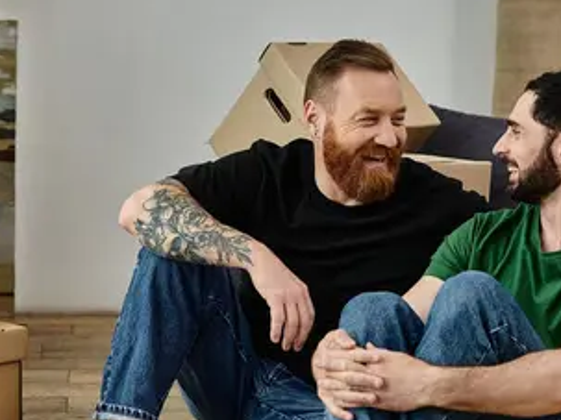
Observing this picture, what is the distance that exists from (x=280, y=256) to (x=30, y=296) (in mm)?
2414

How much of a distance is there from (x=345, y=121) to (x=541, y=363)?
2.25ft

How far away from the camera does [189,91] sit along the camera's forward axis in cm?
532

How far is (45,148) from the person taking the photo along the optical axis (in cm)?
527

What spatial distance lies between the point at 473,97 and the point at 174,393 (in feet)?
5.95

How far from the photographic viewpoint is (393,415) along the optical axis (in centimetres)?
254

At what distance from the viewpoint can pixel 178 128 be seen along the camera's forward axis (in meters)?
5.33

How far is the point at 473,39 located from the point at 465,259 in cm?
274

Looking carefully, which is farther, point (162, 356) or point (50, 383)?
point (50, 383)

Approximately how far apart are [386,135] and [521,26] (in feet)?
8.02

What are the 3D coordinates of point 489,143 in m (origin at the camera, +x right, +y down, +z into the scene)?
(0.52, -0.17, 3.86)

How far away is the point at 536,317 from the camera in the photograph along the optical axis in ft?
9.07

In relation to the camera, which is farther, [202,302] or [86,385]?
[86,385]

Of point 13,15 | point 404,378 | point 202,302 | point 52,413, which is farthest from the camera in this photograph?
point 13,15

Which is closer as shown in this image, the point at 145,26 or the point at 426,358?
the point at 426,358

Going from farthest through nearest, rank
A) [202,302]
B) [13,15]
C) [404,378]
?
[13,15], [202,302], [404,378]

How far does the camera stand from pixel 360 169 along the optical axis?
2.98 meters

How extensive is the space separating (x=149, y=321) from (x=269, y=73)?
1.10 meters

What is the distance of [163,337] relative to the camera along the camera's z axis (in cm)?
291

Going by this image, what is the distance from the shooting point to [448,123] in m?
4.03

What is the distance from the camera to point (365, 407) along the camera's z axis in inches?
98.5

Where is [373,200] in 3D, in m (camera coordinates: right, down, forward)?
(0.18, -0.02, 3.02)

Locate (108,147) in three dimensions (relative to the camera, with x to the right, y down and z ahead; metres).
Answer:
(-0.58, -0.21, 5.29)
